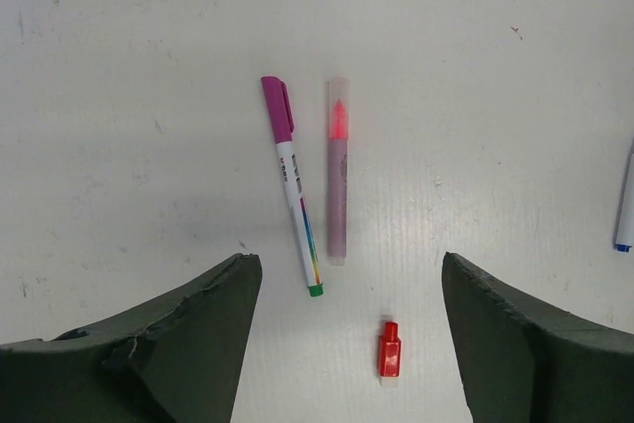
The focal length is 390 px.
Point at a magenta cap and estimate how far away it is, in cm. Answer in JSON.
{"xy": [273, 85], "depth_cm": 23.7}
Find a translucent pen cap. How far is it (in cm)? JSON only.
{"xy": [338, 82], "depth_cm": 25.1}
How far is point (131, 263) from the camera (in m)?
0.239
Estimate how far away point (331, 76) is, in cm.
25.0
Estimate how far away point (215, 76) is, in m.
0.242
